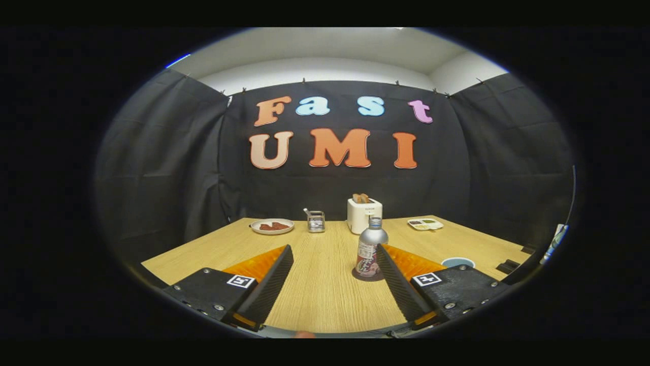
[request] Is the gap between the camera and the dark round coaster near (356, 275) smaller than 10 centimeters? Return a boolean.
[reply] false
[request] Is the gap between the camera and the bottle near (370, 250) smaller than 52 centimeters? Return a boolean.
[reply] true
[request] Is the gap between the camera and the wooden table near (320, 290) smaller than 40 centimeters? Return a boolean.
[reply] true
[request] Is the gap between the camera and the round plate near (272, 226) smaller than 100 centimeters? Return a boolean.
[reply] true
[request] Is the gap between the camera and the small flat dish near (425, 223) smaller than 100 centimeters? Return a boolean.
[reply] true
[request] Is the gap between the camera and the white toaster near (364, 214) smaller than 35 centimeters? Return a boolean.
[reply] false
